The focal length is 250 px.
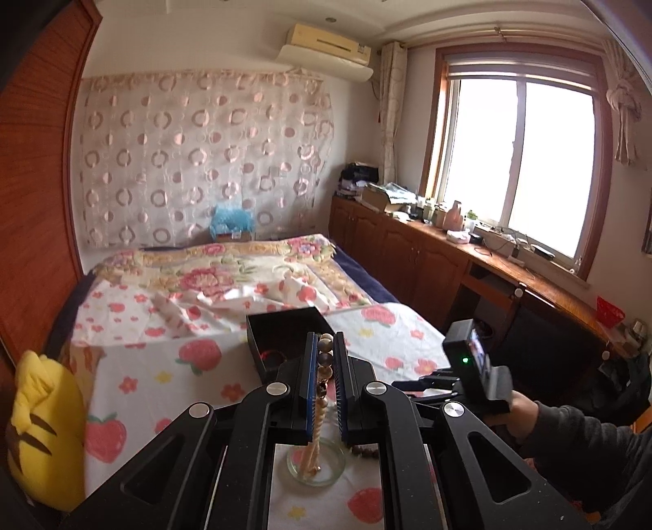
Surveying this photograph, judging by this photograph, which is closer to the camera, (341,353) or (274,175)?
(341,353)

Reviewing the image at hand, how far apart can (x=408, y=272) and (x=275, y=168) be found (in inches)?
54.94

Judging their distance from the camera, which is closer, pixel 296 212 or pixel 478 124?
pixel 478 124

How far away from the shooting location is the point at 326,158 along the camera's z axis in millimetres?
2164

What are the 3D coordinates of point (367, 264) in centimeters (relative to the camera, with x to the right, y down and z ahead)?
(35.0, -10.9, 207.9)

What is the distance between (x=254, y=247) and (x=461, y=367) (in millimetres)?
1375

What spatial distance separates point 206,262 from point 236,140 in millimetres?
1158

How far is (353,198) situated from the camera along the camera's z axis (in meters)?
2.248

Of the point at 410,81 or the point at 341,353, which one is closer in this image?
the point at 341,353

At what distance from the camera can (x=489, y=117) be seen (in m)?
1.359

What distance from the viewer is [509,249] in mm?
1311

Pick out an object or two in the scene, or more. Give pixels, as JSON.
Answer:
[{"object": "yellow plush", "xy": [45, 424]}, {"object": "pearl necklace", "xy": [320, 412]}, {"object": "pale green jade bangle", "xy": [315, 472]}]

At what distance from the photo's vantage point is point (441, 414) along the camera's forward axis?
2.56 inches

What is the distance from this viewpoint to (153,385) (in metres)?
0.290

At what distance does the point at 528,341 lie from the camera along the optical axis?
66.3 cm

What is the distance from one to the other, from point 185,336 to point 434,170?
2.120m

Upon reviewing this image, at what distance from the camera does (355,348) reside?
45.0 cm

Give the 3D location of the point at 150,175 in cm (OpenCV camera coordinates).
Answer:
(-137.9, -80.1, 149.7)
